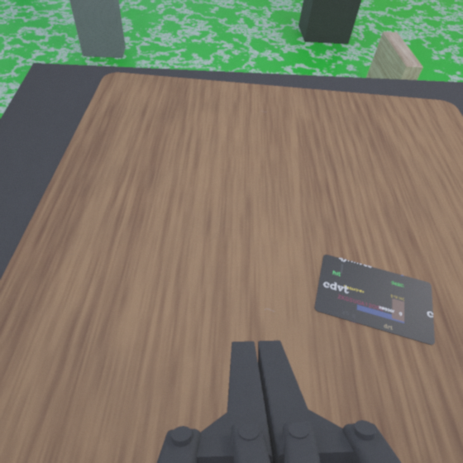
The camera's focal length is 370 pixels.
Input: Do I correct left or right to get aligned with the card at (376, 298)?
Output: Right.
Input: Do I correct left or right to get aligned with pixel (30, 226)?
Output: Left.
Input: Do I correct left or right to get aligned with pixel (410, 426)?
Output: Right.
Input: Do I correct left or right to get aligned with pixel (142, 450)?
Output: Left.
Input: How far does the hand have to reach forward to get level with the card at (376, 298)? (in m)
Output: 0.145 m.
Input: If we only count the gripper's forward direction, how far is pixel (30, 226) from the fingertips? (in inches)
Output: 7.3 in.
